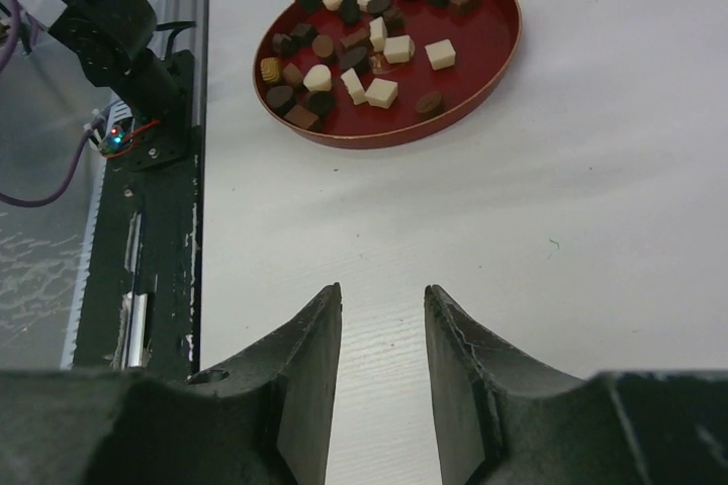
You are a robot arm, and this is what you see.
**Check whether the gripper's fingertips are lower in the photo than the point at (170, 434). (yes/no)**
no

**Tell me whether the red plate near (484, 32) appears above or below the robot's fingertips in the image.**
above

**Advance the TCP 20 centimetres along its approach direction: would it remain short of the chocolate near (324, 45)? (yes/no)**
yes

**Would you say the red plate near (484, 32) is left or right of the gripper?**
right

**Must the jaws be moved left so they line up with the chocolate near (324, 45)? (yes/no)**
yes

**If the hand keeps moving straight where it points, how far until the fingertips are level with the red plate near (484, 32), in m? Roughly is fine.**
0.40 metres

